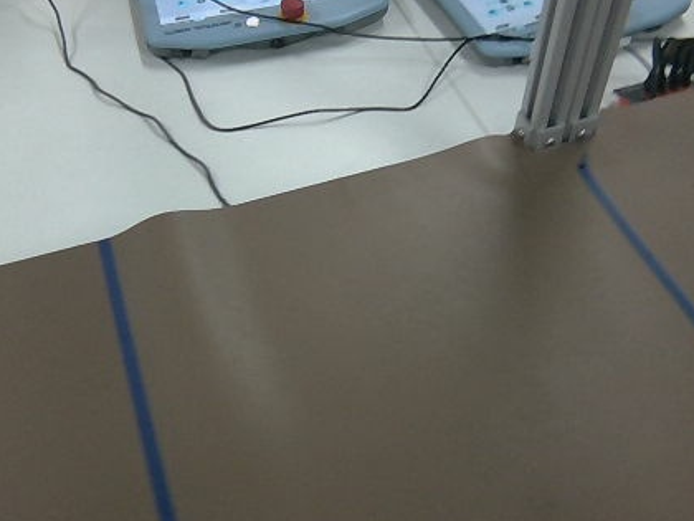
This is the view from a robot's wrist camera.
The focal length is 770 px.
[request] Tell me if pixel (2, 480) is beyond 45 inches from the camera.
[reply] no
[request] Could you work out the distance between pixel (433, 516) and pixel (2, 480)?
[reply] about 11 inches
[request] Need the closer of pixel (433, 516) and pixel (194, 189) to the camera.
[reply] pixel (433, 516)
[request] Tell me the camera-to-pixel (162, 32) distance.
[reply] about 36 inches
